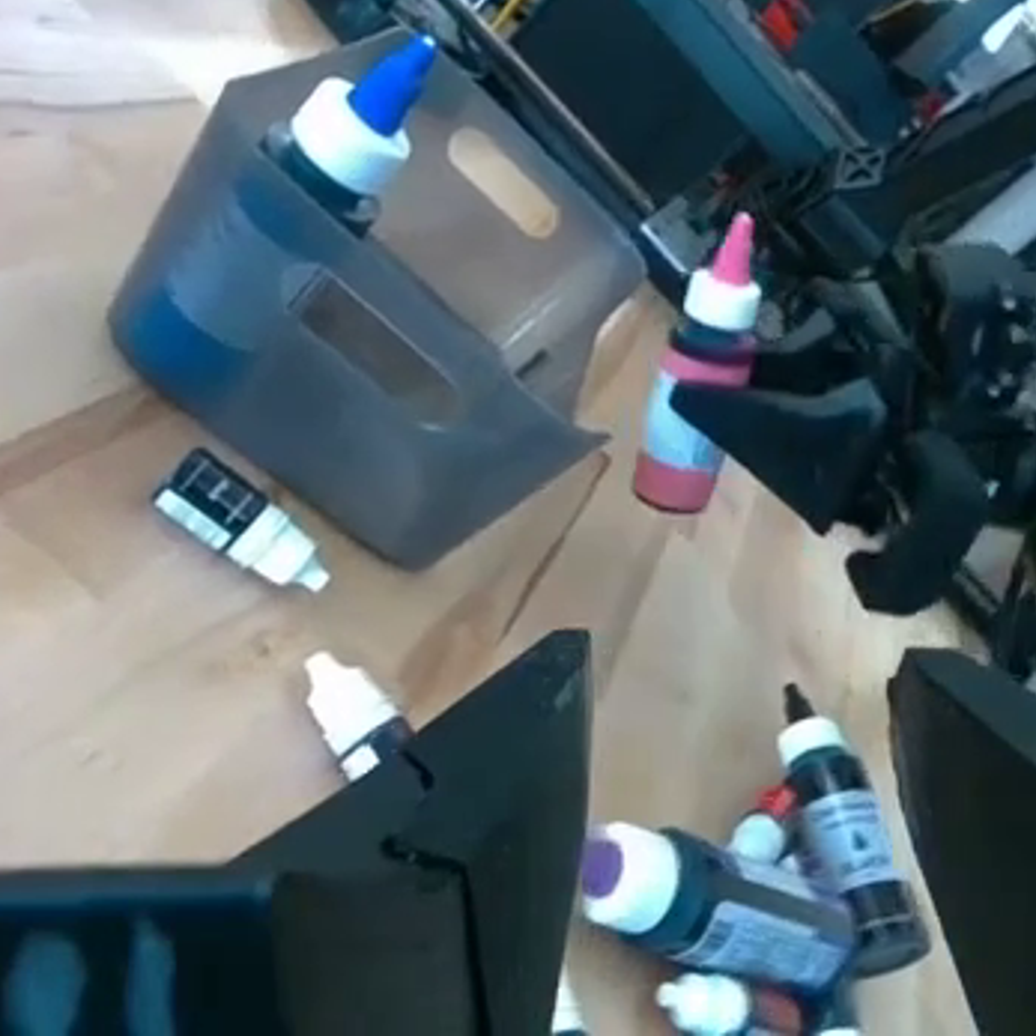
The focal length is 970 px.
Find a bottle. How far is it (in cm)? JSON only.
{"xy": [843, 825], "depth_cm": 28.8}
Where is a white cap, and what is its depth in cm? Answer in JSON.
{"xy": [631, 861], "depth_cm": 22.0}
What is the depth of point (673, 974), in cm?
23.4
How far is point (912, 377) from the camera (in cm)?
32.4
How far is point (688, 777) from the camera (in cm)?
29.7
